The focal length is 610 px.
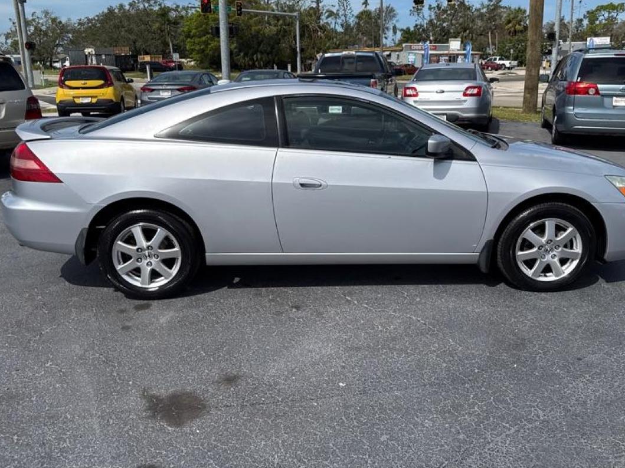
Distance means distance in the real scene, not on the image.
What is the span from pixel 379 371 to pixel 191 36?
72.9 metres

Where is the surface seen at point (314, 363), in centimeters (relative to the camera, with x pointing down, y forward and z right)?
(74, 349, 1)

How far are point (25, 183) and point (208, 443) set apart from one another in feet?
8.03

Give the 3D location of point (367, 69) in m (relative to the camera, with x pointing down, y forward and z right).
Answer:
(-4.16, 15.14, 1.40)

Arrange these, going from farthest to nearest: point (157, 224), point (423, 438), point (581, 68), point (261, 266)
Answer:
point (581, 68), point (261, 266), point (157, 224), point (423, 438)

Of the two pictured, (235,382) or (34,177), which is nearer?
(235,382)

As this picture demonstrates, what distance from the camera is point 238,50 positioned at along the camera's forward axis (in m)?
65.8

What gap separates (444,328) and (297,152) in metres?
1.51

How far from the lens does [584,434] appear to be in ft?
9.26

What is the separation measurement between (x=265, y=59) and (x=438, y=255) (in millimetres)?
66108

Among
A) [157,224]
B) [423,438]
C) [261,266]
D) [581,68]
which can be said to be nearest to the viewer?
[423,438]

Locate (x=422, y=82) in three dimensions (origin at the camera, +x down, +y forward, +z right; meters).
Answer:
(-3.18, 12.55, 2.31)

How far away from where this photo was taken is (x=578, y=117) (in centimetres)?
1021

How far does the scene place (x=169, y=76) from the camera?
1658 centimetres

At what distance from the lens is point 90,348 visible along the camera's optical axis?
12.1 ft

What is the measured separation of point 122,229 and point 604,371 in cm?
314

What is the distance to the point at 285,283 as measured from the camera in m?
4.64

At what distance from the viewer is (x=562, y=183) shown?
13.6 feet

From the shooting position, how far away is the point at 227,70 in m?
21.6

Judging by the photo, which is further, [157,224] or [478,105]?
[478,105]

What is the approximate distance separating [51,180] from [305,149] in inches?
68.1

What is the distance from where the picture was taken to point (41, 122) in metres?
5.08

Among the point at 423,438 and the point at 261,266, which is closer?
the point at 423,438
